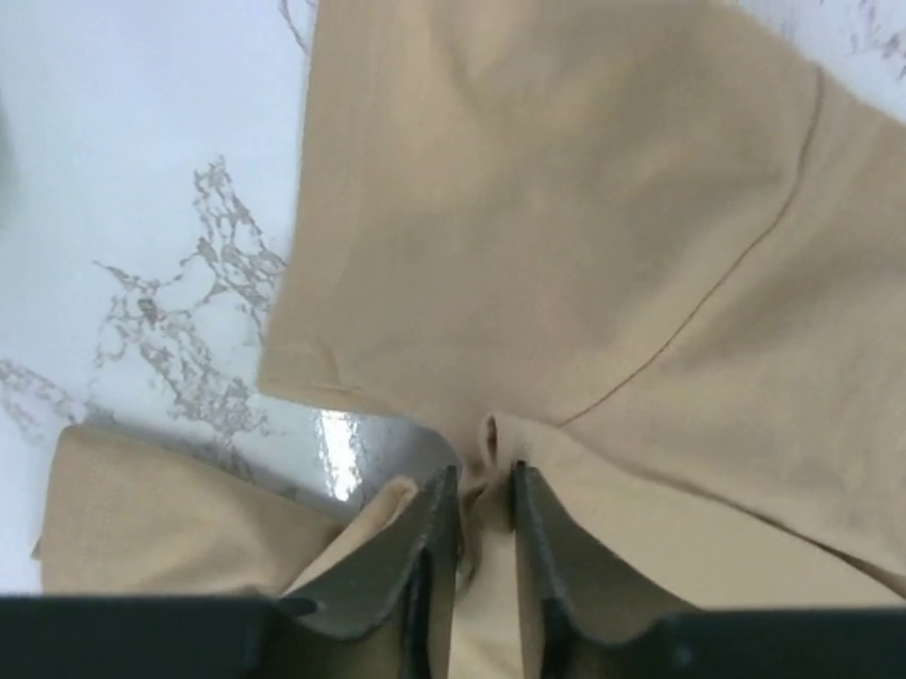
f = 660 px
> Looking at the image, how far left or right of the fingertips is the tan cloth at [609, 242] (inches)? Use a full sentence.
The lateral move that lines the hand up with the tan cloth at [609, 242] is 1.6 in right.
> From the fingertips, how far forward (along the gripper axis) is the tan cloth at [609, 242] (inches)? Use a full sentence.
Looking down the gripper's axis, the fingertips are behind the tan cloth at [609, 242] by 3.8 in.
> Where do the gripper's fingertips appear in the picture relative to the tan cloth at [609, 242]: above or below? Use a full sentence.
In the picture, the gripper's fingertips are below the tan cloth at [609, 242].
